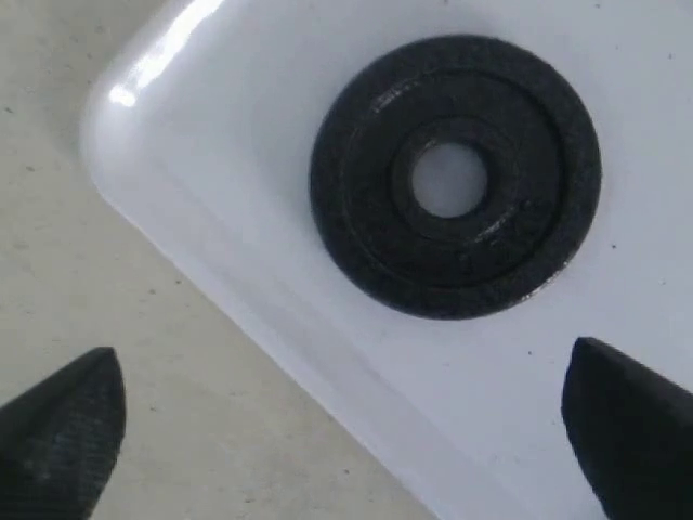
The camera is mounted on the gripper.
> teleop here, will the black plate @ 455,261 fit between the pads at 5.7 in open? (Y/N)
Y
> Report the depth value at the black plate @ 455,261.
I'd estimate 17.2 cm.
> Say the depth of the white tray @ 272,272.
18.8 cm, roughly.
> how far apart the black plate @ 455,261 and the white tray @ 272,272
Straight line: 6.4 cm.
